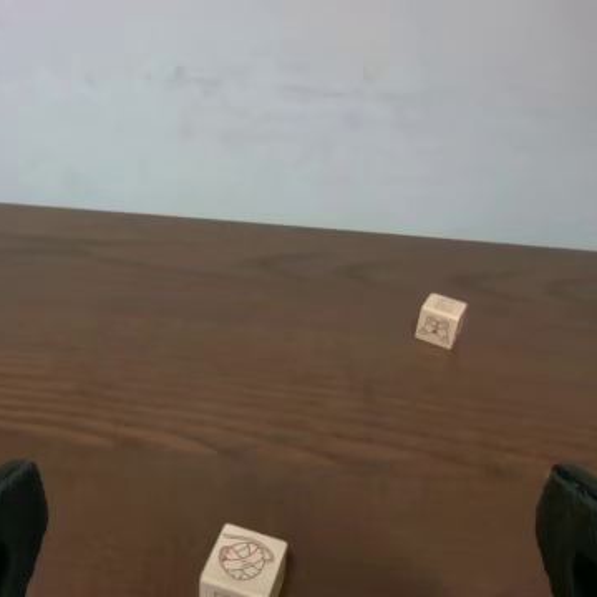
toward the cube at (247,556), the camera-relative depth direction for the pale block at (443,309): closer
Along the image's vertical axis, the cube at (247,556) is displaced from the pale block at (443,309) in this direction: down.
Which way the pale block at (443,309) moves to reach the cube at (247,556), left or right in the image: left.
